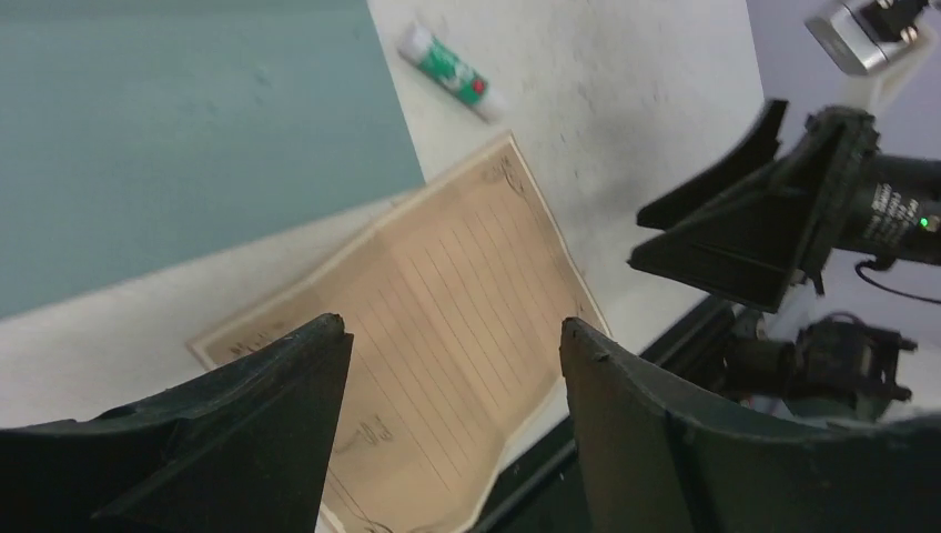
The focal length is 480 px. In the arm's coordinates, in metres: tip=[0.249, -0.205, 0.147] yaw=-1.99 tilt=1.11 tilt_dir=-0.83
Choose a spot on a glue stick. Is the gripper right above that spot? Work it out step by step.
Glue stick: pixel (423, 49)
Where the gripper would land: (302, 318)
Offset right in the picture ≈ 0.063 m
Offset up in the picture ≈ 0.166 m
Picture right, in the arm's axes = (cos(yaw), sin(yaw)) = (cos(-1.99), sin(-1.99)) = (-0.407, -0.913)
Picture up, in the arm's axes = (-sin(yaw), cos(yaw)) = (0.913, -0.407)
Move = offset right × picture right + offset up × picture up = 0.063 × (-0.407, -0.913) + 0.166 × (0.913, -0.407) = (0.126, -0.125) m
Goal = tip + move = (0.249, -0.205) + (0.126, -0.125) = (0.375, -0.330) m
Distance to move = √(0.126² + (-0.125)²) = 0.177 m
Lined up (within 0.02 m)? 0.177 ≥ 0.02, so no
